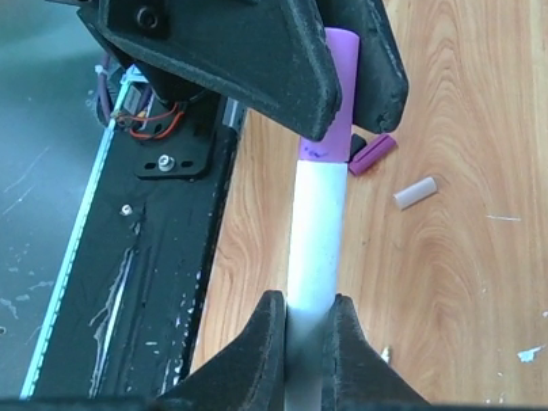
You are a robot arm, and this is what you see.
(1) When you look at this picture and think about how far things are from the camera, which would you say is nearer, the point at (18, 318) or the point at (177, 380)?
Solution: the point at (177, 380)
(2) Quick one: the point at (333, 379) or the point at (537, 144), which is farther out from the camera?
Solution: the point at (537, 144)
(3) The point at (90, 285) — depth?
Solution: 0.436 metres
